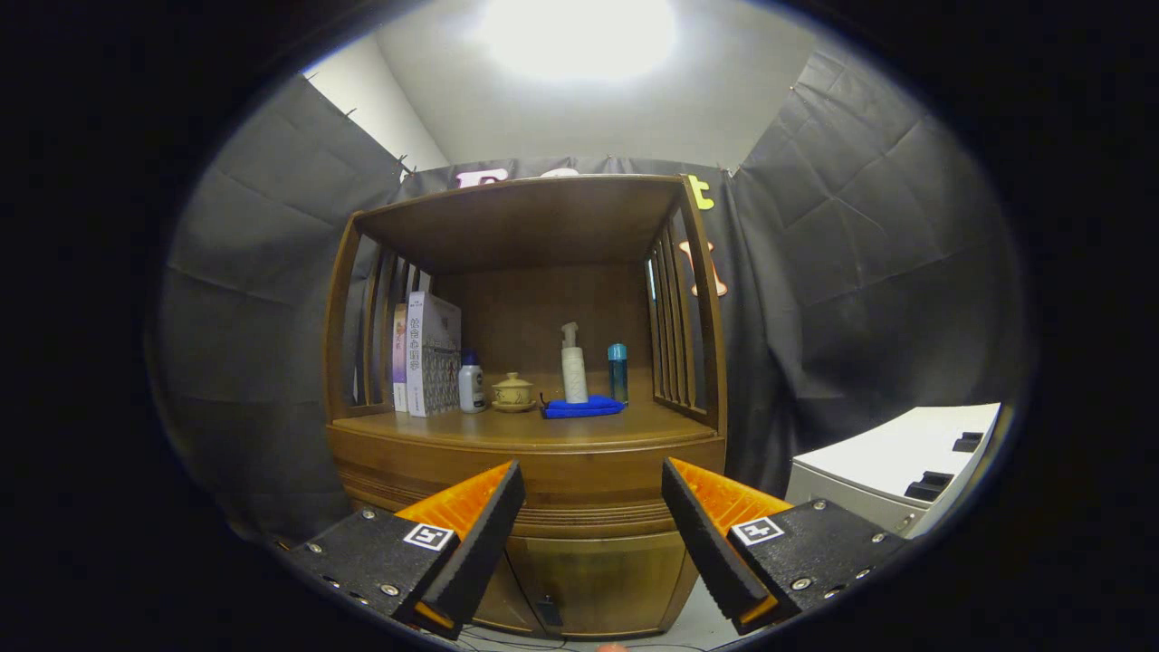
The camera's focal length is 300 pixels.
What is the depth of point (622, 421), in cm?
43.0
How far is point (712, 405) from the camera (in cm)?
31.4
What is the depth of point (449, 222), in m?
0.434
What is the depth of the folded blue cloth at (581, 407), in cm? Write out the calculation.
True size ≈ 14.0 cm
Opposite edges: (542, 411), (624, 403)
Size in the image = sqrt((624 - 542)^2 + (411 - 403)^2) = 82 px
Distance = focal length * true size / size in the image = 300 * 14.0 / 82 = 51.2 cm
